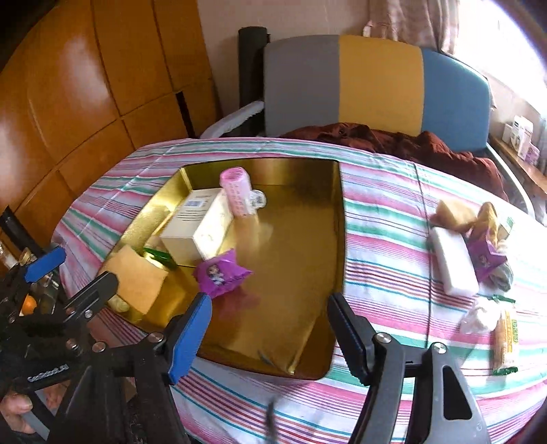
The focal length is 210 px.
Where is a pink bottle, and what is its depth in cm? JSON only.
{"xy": [238, 191], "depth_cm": 27.1}
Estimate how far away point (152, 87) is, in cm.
77.3
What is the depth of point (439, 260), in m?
0.20
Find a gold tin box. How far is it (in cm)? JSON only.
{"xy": [307, 246], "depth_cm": 25.5}
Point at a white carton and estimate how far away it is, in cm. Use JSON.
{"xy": [198, 229], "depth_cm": 22.2}
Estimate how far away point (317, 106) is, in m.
0.81
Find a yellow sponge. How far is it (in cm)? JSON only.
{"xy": [137, 276], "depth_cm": 19.8}
